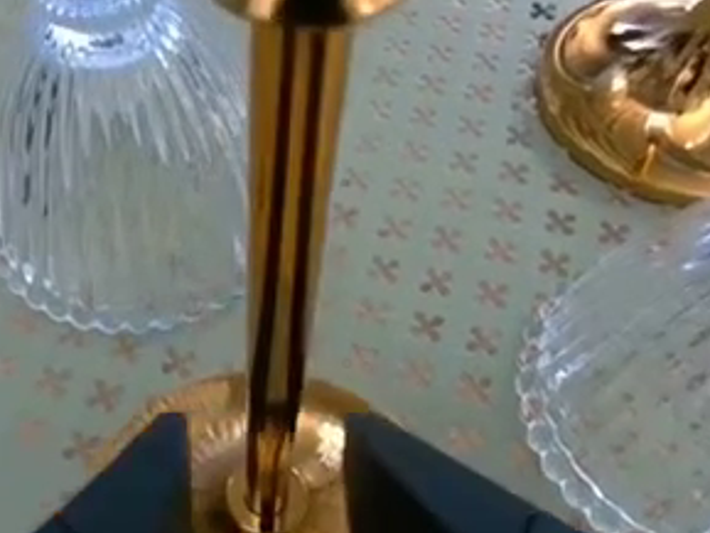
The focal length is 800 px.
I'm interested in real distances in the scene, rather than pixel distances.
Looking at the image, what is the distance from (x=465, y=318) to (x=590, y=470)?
1.52 inches

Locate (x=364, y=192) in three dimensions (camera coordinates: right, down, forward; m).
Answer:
(0.001, -0.016, 0.186)

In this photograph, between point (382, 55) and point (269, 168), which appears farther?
point (382, 55)

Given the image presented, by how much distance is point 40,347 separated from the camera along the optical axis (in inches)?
6.03

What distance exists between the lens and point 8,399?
0.478 feet

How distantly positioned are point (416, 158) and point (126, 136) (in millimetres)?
72

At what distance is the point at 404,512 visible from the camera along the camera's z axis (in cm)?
8.4

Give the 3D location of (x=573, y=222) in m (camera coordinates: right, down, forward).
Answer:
(0.047, -0.009, 0.187)

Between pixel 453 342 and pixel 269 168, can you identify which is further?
pixel 453 342

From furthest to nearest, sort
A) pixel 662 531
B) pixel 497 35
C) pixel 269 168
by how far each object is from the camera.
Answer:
pixel 497 35 > pixel 662 531 > pixel 269 168

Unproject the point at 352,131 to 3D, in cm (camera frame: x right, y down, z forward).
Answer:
(-0.1, -3.2, 19.6)

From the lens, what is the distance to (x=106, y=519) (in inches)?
2.74

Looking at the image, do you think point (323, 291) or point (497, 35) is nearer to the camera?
point (323, 291)

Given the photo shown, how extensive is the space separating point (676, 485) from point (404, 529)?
73mm

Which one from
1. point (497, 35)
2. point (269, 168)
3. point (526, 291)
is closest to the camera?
point (269, 168)

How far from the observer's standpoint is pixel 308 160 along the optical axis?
0.067 meters

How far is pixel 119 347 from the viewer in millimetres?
155

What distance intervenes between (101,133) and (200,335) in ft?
0.145

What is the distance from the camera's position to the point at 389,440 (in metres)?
0.097

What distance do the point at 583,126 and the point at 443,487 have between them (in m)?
0.133

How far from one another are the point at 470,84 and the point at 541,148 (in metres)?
0.025

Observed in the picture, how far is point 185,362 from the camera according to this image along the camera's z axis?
6.13 inches

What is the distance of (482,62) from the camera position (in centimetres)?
21.4
